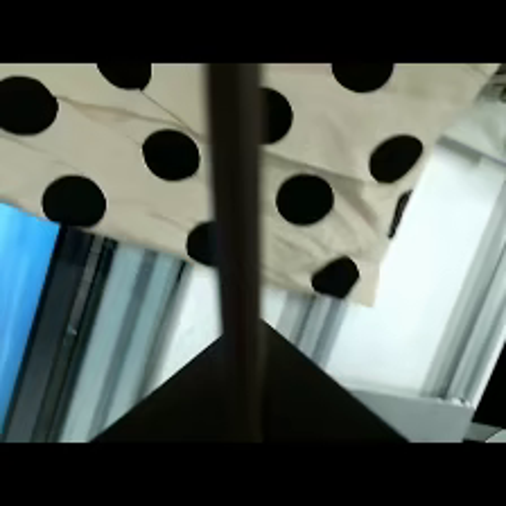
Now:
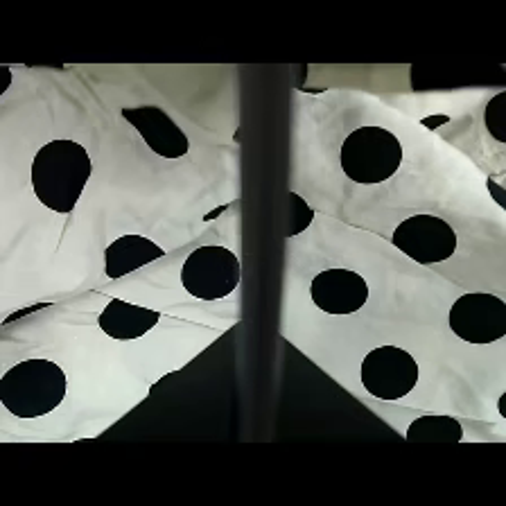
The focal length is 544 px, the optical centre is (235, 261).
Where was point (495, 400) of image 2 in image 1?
[367, 157]
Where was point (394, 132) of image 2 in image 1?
out of view
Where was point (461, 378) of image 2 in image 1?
[338, 130]
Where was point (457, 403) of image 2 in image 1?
[329, 156]
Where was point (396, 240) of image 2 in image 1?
out of view
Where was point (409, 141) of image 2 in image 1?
out of view
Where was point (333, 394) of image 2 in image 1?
on the gripper
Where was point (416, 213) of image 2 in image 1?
out of view
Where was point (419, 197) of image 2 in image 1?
out of view
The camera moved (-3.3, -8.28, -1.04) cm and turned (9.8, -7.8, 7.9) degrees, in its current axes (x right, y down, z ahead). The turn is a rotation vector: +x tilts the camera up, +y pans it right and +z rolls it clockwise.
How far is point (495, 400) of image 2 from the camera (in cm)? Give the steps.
Match in image 1: (367, 157)
Lens distortion: small
Without the rotation = (367, 157) rotated by (-9.8, 7.8, -7.9) degrees = (435, 226)
Shift in y = 226 - 400 = -174 px
Pixels from centre = 226 - 261 = -35 px
Depth = (focal length · move down - pixels from centre · move ahead) / shift = (544 · (-8.28) - (-35) · (-1.04)) / (-174) = (-4504.32 - 36.4) / (-174) = -4540.72 / (-174) = 26.1 cm
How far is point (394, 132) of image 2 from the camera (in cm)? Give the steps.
Match in image 1: out of view, so can't triangulate
Depth ≈ 24.1 cm
